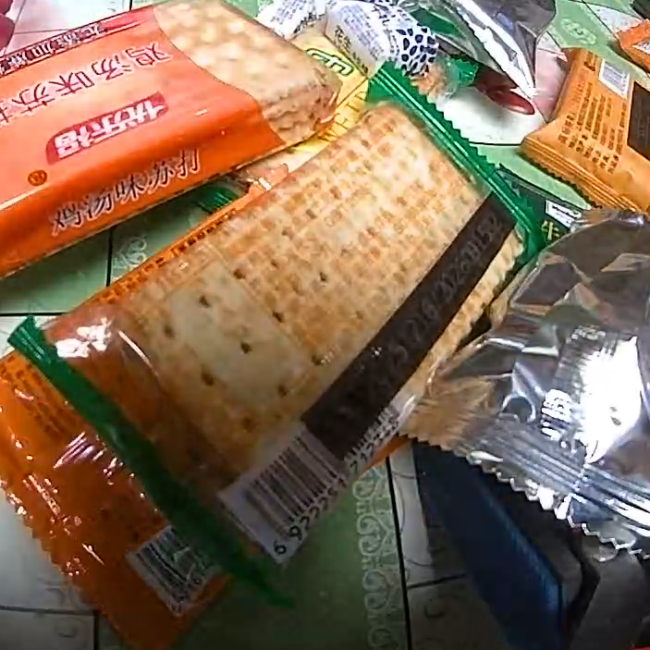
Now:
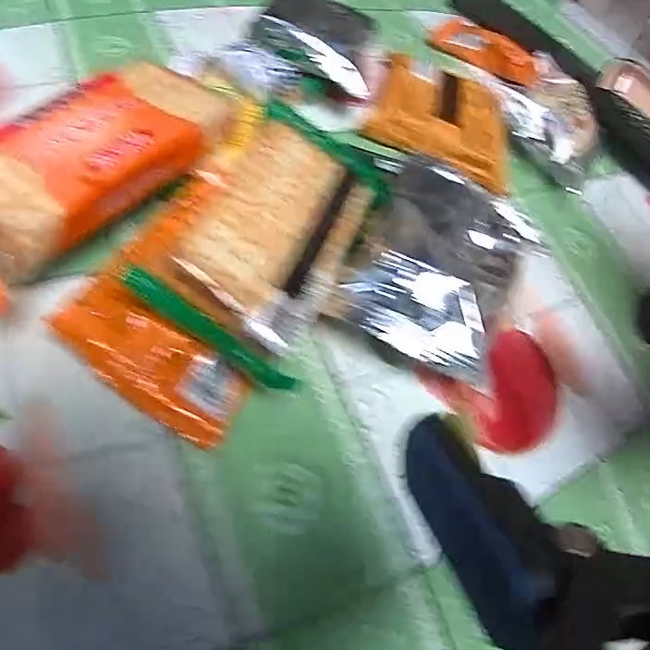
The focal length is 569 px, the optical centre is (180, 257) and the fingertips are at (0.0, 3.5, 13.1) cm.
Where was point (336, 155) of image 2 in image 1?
[476, 178]
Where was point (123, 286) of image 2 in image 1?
[39, 371]
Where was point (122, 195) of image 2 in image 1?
[101, 202]
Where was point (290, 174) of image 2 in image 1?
[391, 199]
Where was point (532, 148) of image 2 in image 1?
out of view
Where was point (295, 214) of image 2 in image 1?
[380, 276]
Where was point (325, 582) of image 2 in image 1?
out of view
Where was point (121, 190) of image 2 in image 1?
[99, 193]
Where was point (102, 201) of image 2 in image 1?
[58, 208]
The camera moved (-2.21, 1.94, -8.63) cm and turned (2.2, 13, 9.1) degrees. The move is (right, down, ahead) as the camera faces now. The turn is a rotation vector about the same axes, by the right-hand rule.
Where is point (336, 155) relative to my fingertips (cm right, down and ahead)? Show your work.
In image 1: (476, 178)
Lens distortion: too large to triangulate
Depth ≈ 21.8 cm
Right of the camera ≈ 6.2 cm
Down from the camera ≈ -4.0 cm
From the fingertips = (right, down, depth) - fingertips = (6.2, -4.0, 21.8) - (0.0, 3.5, 13.1) = (6.2, -7.5, 8.7) cm
Between the fingers? no
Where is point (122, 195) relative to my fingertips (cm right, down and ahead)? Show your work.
In image 1: (101, 202)
Lens distortion: small
With the camera's turn undone = (101, 202) rotated by (-2.2, -13, -9.1) degrees = (-43, 246)
Parallax in x = -43 - 122 = -165 px
Pixels from centre = -43 - 180 = -223 px
Depth = (focal length * move right - pixels from centre * move ahead) / parallax = (569 * (-2.21) - (-223) * (-8.63)) / (-165) = (-1257.49 - 1924.49) / (-165) = -3181.98 / (-165) = 19.3 cm
Right of the camera = (x - centre x) * depth / focal length = (122 - 180) * 19.3 / 569 = -2.0 cm
Down from the camera = (y - centre y) * depth / focal length = (195 - 257) * 19.3 / 569 = -2.1 cm
From the fingertips = (right, down, depth) - fingertips = (-2.0, -2.1, 19.3) - (0.0, 3.5, 13.1) = (-2.0, -5.6, 6.2) cm
Between the fingers? no
